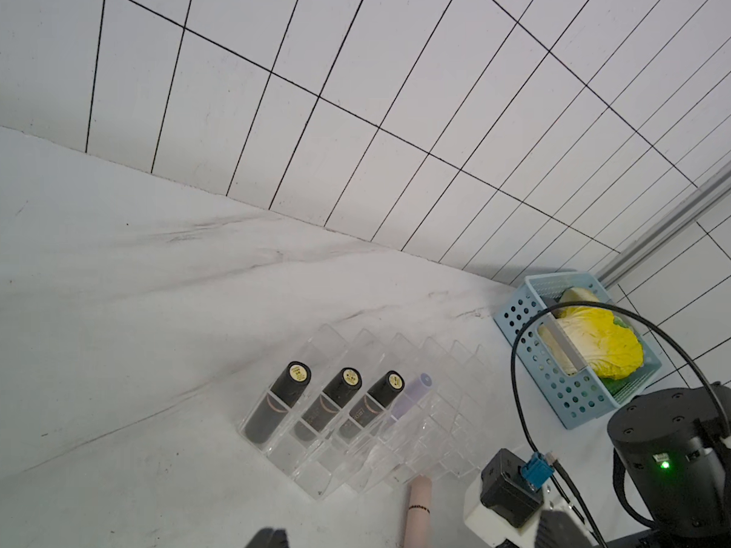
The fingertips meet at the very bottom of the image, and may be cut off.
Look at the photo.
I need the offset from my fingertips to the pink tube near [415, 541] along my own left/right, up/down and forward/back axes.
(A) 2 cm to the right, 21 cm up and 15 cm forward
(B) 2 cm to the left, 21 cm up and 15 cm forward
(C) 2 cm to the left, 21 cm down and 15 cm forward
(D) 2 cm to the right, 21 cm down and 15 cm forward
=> D
